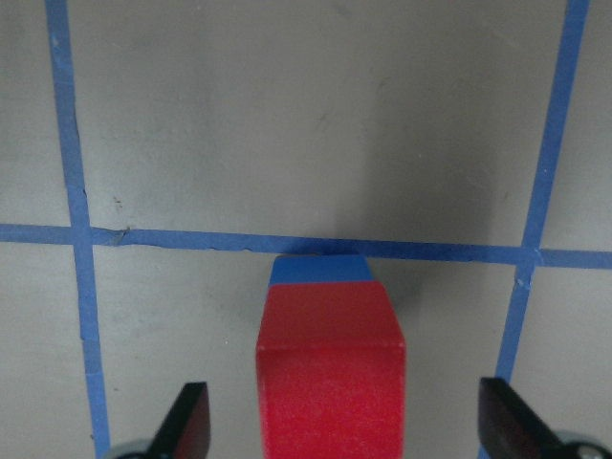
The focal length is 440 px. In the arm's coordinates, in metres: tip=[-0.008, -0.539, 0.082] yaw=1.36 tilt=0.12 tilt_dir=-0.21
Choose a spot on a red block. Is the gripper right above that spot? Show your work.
Red block: pixel (330, 343)
Spot straight below the gripper: (340, 389)
Offset right in the picture ≈ -0.004 m
Offset up in the picture ≈ 0.024 m
Picture right, in the arm's axes = (cos(yaw), sin(yaw)) = (cos(1.36), sin(1.36)) = (0.209, 0.978)
Picture up, in the arm's axes = (-sin(yaw), cos(yaw)) = (-0.978, 0.209)
Move = offset right * picture right + offset up * picture up = -0.004 * (0.209, 0.978) + 0.024 * (-0.978, 0.209) = (-0.024, 0.001) m
Target = tip + move = (-0.008, -0.539) + (-0.024, 0.001) = (-0.032, -0.538) m
Length of the move = sqrt((-0.024)^2 + 0.001^2) = 0.024 m
Lined up (within 0.02 m)? 0.024 >= 0.02, so no
